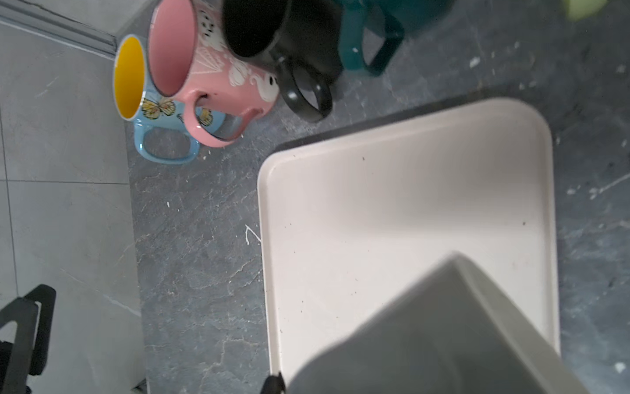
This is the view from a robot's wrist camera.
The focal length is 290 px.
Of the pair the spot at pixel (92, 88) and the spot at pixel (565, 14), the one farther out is the spot at pixel (92, 88).
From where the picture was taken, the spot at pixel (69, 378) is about 20.6 inches away.
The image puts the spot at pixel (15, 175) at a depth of 19.7 inches.
